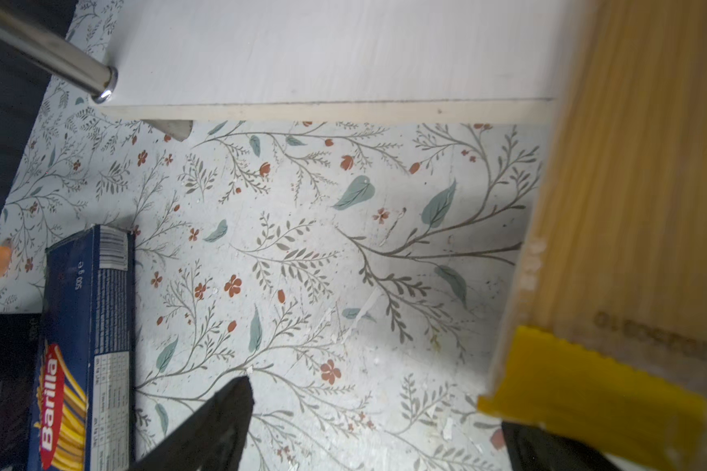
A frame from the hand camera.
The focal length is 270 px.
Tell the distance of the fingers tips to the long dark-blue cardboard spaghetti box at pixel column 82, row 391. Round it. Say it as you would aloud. twenty-five centimetres
